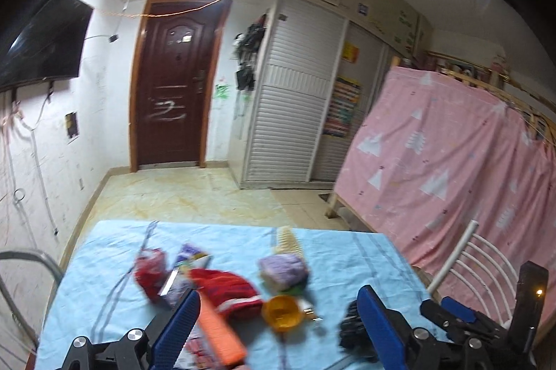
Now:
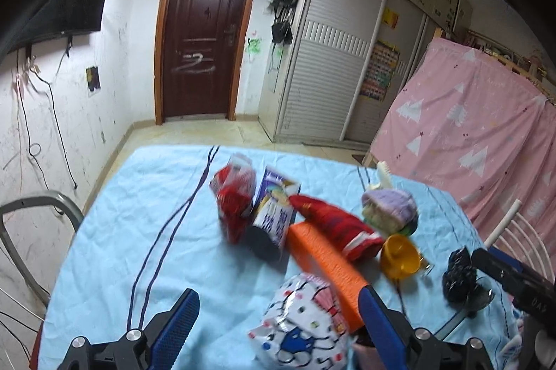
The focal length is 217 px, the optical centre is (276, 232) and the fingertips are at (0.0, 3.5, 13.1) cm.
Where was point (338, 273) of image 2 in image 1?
[212, 329]
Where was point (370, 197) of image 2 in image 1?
[262, 263]
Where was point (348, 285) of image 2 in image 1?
[218, 338]
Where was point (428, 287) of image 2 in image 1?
[320, 336]
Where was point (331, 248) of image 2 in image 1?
[210, 310]
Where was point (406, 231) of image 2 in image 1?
[294, 290]
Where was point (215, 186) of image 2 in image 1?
[135, 268]
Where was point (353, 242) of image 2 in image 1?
[220, 308]
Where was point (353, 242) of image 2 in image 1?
[219, 307]
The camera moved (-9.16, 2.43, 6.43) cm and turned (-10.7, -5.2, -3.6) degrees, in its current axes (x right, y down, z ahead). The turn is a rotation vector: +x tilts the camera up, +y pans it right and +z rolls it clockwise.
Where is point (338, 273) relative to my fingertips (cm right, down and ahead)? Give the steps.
Match in image 1: (212, 329)
Lens distortion: too large to triangulate
Estimated depth ≈ 14.4 cm
Right of the camera ≈ 4.3 cm
Down from the camera ≈ 2.9 cm
Offset = (right, down, depth) - fingertips = (4.3, 2.9, 14.4) - (0.0, 3.5, 13.1) = (4.3, -0.6, 1.3) cm
Between the fingers? maybe
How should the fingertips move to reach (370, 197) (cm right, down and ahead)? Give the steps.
Match in image 1: (262, 263)
Lens distortion: too large to triangulate
Estimated depth ≈ 20.7 cm
Right of the camera ≈ 9.6 cm
Down from the camera ≈ -3.6 cm
Offset = (right, down, depth) - fingertips = (9.6, -3.6, 20.7) - (0.0, 3.5, 13.1) = (9.6, -7.1, 7.6) cm
Between the fingers? no
